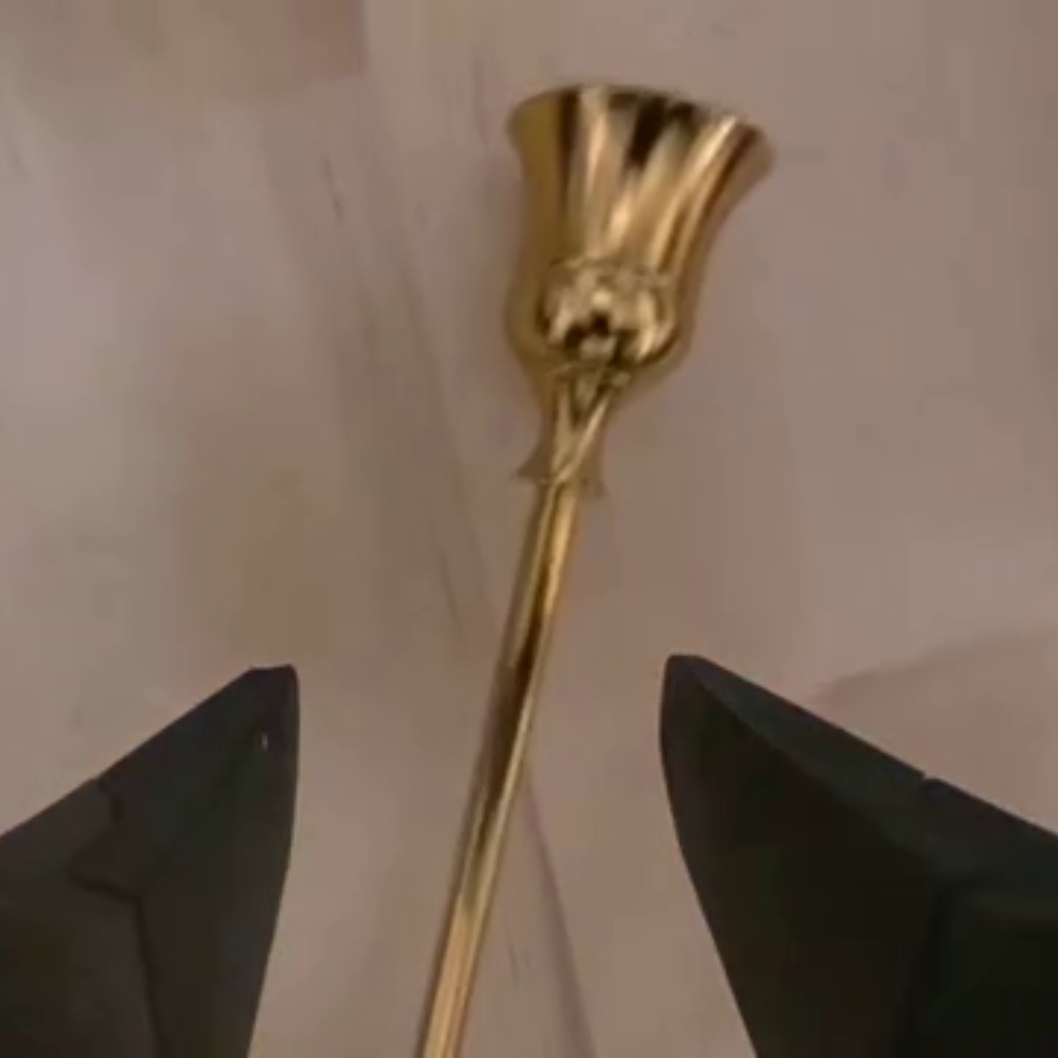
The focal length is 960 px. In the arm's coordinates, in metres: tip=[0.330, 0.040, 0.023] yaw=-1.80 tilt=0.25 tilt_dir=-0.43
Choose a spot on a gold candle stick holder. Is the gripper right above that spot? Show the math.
Gold candle stick holder: pixel (536, 589)
Going straight down, the gripper lands at: (458, 632)
Offset right in the picture: about 0.010 m
Offset up in the picture: about 0.007 m
Picture right, in the arm's axes = (cos(yaw), sin(yaw)) = (cos(-1.80), sin(-1.80)) = (-0.227, -0.974)
Picture up, in the arm's axes = (-sin(yaw), cos(yaw)) = (0.974, -0.227)
Move = offset right * picture right + offset up * picture up = 0.010 * (-0.227, -0.974) + 0.007 * (0.974, -0.227) = (0.005, -0.011) m
Goal = tip + move = (0.330, 0.040) + (0.005, -0.011) = (0.335, 0.029) m
Length of the move = sqrt(0.005^2 + (-0.011)^2) = 0.012 m
Lined up (within 0.02 m)? 0.012 < 0.02, so yes
